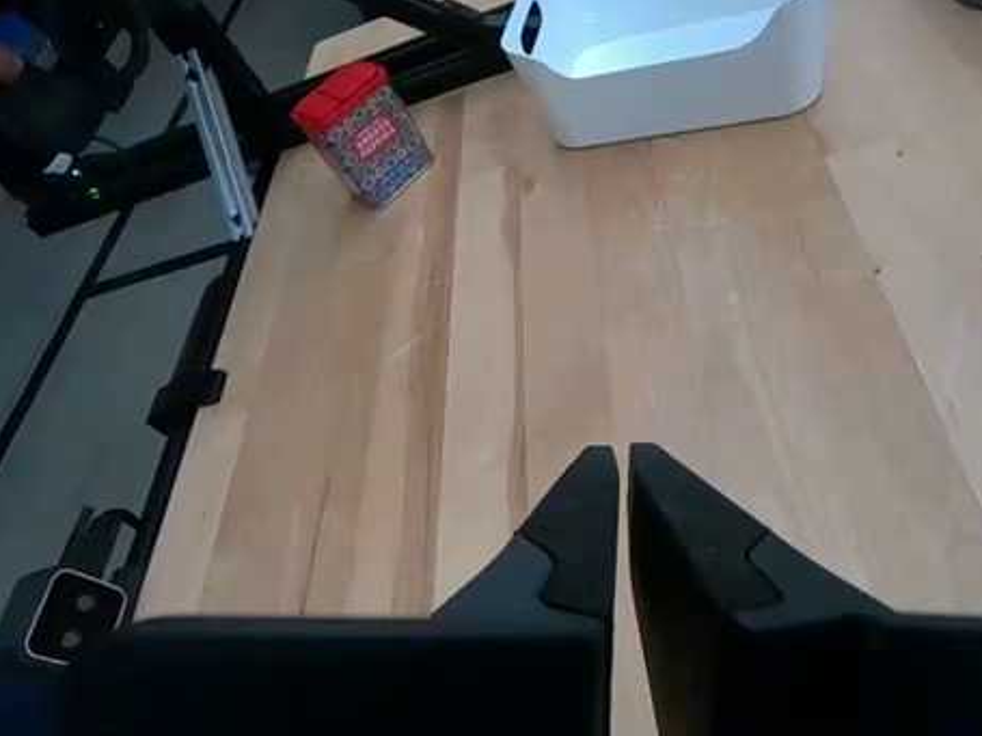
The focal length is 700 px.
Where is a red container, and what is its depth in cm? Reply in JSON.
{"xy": [355, 119], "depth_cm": 48.1}
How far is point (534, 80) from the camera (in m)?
0.45
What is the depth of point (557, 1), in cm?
51.0
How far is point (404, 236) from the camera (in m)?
0.50
